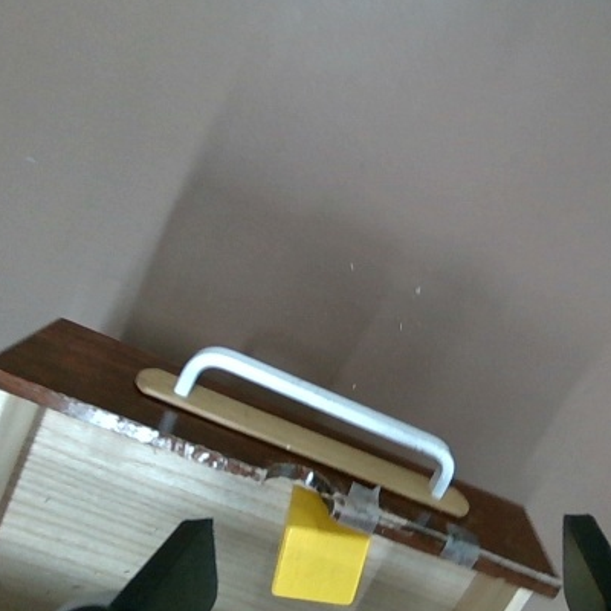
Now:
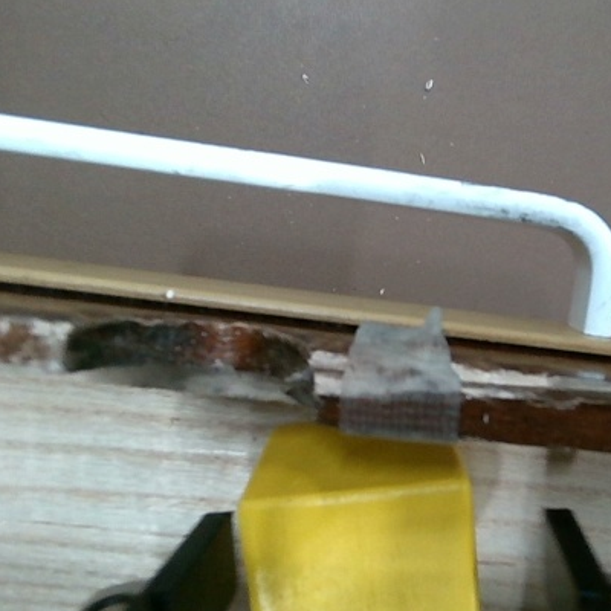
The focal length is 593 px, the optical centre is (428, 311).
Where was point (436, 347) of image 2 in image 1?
[375, 503]
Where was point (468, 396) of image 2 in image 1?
[379, 523]
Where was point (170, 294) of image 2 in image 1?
[288, 446]
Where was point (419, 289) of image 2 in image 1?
[375, 389]
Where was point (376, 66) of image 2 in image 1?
[393, 270]
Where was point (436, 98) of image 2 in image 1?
[419, 296]
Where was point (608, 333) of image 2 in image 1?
[440, 496]
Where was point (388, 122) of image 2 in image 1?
[389, 300]
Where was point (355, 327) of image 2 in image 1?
[351, 480]
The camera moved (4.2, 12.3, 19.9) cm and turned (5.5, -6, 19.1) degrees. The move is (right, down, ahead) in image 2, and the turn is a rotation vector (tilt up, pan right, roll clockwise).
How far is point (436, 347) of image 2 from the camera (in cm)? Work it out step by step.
In image 1: (375, 503)
Lens distortion: small
Corrected for the turn = (375, 503) rotated by (-5.5, 6, -19.1) degrees = (513, 564)
Parallax in y = 564 − 347 = 217 px
Pixels from centre = 564 − 311 = 253 px
Depth = (focal length × move down − pixels from centre × move ahead) ÷ parallax = (593 × 12.3 − 253 × 19.9) ÷ 217 = (7293.9 − 5034.7) ÷ 217 = 2259.2 ÷ 217 = 10.4 cm
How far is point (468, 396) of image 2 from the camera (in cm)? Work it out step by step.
In image 1: (379, 523)
Lens distortion: small
Corrected for the turn = (379, 523) rotated by (-5.5, 6, -19.1) degrees = (524, 584)
Parallax in y = 584 − 396 = 188 px
Pixels from centre = 584 − 311 = 273 px
Depth = (focal length × move down − pixels from centre × move ahead) ÷ parallax = (593 × 12.3 − 273 × 19.9) ÷ 188 = (7293.9 − 5432.7) ÷ 188 = 1861.2 ÷ 188 = 9.9 cm
